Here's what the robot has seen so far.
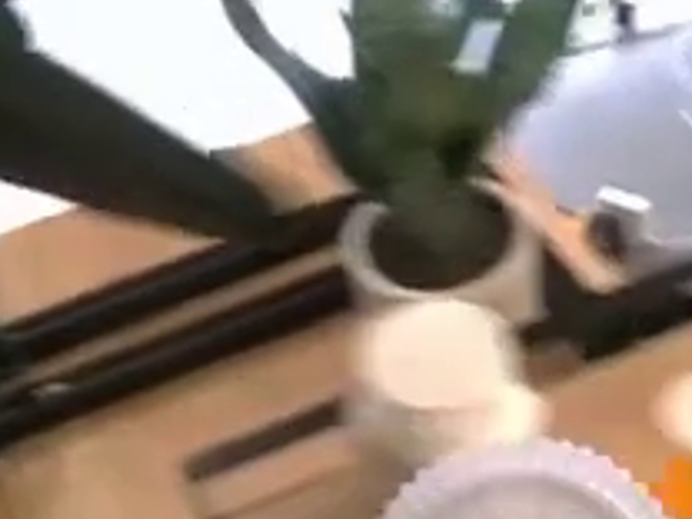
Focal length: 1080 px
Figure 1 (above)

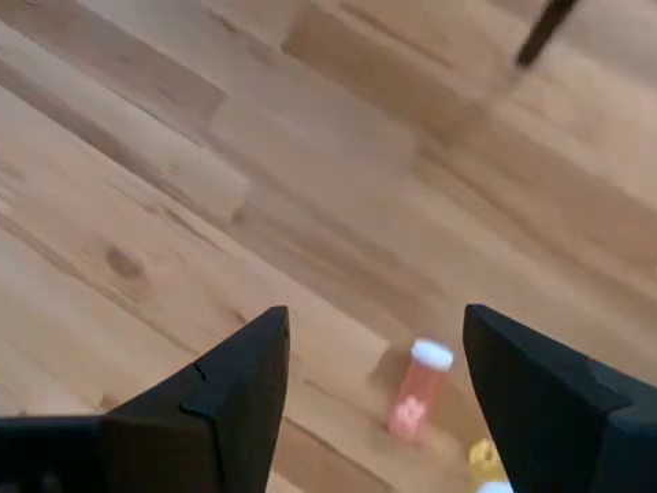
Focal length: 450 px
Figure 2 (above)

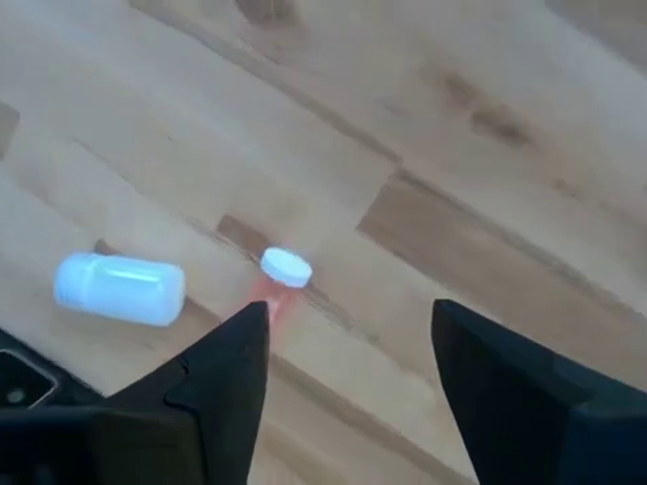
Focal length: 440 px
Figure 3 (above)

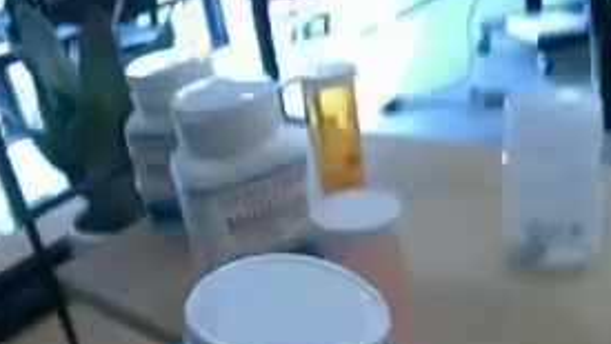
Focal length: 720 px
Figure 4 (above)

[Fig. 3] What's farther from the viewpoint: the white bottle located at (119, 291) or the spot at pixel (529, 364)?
the white bottle located at (119, 291)

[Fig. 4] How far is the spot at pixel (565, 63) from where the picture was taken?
3417 mm

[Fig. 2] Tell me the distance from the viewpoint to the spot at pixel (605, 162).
278 mm

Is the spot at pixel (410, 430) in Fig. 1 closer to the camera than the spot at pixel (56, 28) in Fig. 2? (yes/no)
yes

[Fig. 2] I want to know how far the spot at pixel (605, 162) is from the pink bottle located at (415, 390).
197 mm

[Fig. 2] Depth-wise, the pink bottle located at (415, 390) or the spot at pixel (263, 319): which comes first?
the spot at pixel (263, 319)

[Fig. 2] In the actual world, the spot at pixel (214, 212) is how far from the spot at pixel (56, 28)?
193 mm

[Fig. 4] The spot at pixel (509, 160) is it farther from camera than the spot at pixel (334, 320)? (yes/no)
yes

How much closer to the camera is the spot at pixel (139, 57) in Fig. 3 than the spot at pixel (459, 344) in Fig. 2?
80 mm

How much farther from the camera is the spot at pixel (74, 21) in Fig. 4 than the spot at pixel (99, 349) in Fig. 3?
1984 mm

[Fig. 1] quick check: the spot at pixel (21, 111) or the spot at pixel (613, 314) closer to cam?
the spot at pixel (21, 111)

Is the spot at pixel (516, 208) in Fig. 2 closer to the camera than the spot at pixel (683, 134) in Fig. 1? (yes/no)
yes

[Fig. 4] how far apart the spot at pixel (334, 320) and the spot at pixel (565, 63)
3547 mm

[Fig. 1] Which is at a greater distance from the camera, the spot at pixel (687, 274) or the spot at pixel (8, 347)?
the spot at pixel (8, 347)

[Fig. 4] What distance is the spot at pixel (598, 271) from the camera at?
277 mm

